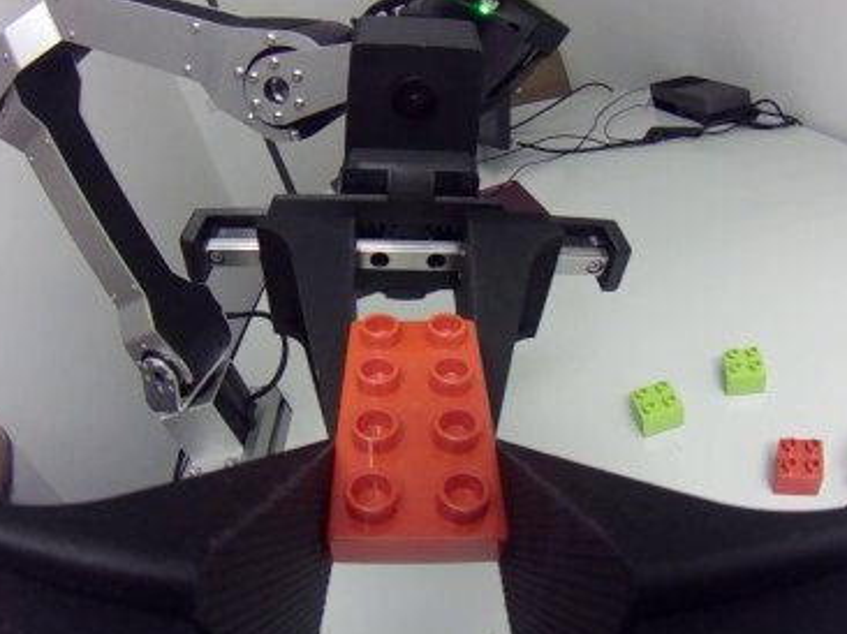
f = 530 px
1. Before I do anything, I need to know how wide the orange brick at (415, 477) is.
3.1 cm.
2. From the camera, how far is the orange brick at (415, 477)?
9.4 cm.
